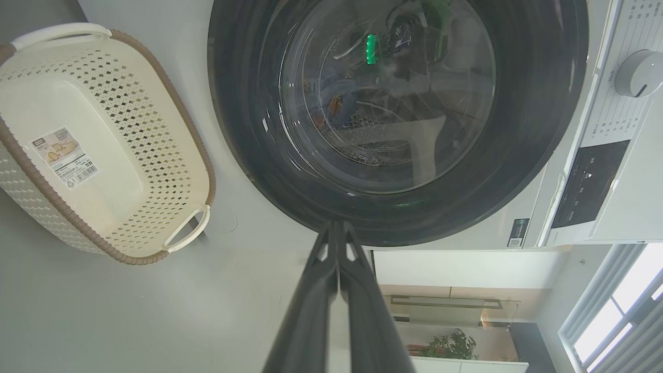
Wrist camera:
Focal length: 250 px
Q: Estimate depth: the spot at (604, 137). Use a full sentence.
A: In camera coordinates, the spot at (604, 137) has a depth of 378 mm.
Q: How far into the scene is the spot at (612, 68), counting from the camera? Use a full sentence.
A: The distance between the lens and the spot at (612, 68) is 318 mm.
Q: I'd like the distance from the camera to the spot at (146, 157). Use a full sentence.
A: The photo places the spot at (146, 157) at a depth of 424 mm.
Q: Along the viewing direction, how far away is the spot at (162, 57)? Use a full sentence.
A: The spot at (162, 57) appears at a camera distance of 368 mm.
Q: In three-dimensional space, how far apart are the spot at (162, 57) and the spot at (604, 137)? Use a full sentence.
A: distance from the spot at (162, 57) to the spot at (604, 137) is roughly 691 mm
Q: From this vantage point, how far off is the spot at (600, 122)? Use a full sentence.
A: In camera coordinates, the spot at (600, 122) has a depth of 363 mm.
